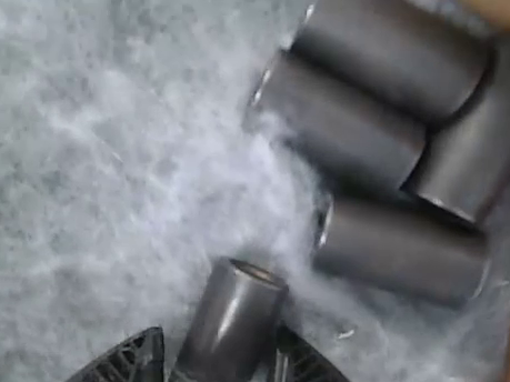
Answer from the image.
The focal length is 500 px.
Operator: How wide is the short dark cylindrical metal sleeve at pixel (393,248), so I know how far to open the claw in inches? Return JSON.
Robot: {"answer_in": 0.7}
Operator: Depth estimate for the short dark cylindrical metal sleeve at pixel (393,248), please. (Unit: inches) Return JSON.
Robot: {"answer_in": 4.2}
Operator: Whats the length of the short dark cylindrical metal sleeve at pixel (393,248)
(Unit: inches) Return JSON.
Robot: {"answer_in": 1.4}
